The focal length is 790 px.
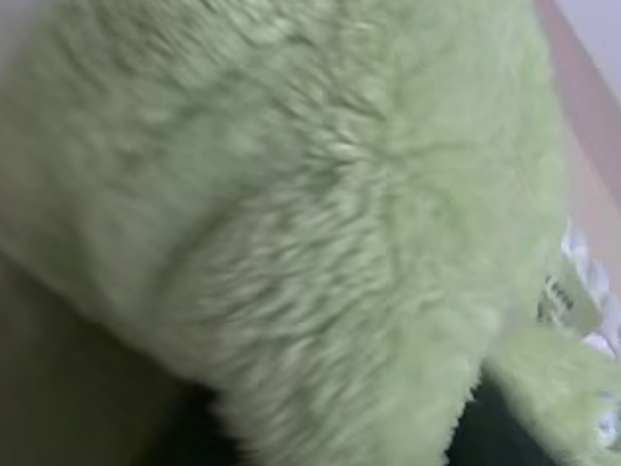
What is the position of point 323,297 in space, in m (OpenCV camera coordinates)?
(0.001, 0.005, 0.060)

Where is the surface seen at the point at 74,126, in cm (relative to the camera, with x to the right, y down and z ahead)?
(-2.1, -1.0, 7.1)

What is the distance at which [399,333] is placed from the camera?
2.41 inches

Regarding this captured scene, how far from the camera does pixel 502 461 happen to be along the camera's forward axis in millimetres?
62

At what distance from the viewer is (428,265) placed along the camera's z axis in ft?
0.21

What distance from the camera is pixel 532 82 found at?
0.291ft

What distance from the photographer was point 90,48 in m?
0.07

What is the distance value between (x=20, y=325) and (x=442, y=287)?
67 mm

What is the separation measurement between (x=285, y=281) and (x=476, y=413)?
20 mm

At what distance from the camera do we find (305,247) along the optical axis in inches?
2.41

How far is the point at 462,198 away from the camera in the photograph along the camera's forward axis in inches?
2.78

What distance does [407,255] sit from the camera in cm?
6.4

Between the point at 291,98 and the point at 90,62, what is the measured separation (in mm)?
19

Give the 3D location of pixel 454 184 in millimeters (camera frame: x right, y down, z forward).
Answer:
(12, -4, 70)

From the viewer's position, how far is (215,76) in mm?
67
